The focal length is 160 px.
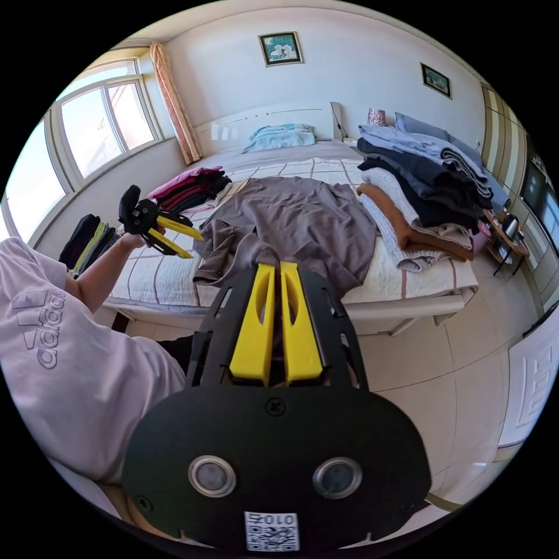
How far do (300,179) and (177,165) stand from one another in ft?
6.600

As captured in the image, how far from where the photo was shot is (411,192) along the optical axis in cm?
25.1

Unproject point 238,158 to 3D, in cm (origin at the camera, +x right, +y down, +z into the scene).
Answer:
(-41.9, -129.9, 137.2)

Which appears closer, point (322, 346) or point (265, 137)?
point (322, 346)

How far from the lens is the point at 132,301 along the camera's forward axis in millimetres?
545

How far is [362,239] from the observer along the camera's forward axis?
400 millimetres

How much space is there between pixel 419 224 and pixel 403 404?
0.916 m

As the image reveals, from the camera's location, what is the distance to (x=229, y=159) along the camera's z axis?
1.427 meters

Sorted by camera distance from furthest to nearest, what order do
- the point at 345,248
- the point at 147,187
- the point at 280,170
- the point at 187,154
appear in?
1. the point at 187,154
2. the point at 147,187
3. the point at 280,170
4. the point at 345,248

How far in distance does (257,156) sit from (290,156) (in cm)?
39.5

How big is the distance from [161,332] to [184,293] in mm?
950

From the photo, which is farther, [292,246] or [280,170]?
[280,170]

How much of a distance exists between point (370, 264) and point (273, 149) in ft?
5.822

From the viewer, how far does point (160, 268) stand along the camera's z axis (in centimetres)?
50.8

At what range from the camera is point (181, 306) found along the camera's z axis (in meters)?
0.491

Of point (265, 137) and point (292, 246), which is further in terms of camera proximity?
point (265, 137)

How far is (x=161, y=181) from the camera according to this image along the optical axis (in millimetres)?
1410

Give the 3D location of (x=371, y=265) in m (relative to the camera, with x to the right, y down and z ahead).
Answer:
(0.233, -0.047, 0.369)

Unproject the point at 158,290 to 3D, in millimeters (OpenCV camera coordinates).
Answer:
(-435, 24, 494)

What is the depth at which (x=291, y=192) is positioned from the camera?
63.1 cm

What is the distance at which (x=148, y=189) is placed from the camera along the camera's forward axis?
49.46 inches

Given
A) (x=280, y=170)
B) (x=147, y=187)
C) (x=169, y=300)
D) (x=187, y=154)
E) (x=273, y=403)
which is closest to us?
(x=273, y=403)

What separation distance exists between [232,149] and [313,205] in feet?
6.974
